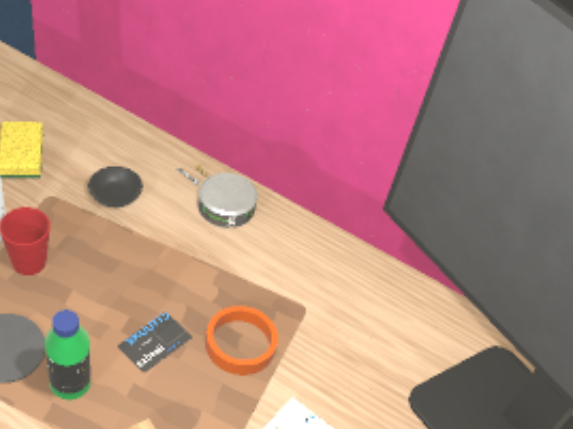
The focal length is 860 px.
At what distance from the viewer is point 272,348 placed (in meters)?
1.091

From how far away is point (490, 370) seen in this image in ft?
3.750

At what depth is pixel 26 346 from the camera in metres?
1.053

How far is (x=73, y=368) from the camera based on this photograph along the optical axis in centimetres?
96.7

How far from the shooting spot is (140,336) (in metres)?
1.097

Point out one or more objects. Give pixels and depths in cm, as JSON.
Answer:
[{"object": "can", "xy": [227, 199], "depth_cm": 123.8}, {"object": "sponge", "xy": [20, 150], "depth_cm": 125.1}]

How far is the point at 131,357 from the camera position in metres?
1.074

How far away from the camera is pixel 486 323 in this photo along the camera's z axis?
1.206 metres

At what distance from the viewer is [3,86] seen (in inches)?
54.32
